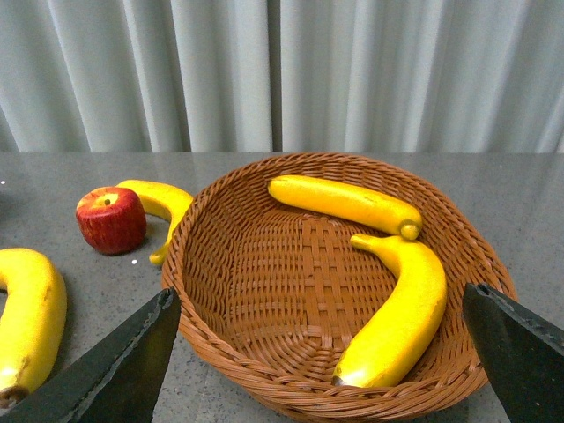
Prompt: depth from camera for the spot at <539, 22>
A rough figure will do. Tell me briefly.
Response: Maybe 561 millimeters.

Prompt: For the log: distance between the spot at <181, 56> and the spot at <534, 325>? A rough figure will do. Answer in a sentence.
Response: My estimate is 625 millimeters.

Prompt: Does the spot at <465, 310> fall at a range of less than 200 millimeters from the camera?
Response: Yes

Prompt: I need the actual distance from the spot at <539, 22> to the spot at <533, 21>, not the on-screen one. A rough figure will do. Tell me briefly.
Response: Approximately 12 millimeters.

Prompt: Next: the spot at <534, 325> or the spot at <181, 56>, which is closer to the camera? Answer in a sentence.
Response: It looks like the spot at <534, 325> is nearer.

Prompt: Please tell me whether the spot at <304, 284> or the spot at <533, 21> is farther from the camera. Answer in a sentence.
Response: It would be the spot at <533, 21>.

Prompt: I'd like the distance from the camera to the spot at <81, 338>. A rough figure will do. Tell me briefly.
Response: Roughly 288 millimeters.

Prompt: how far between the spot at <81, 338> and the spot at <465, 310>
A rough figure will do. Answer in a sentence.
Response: That's roughly 299 millimeters.

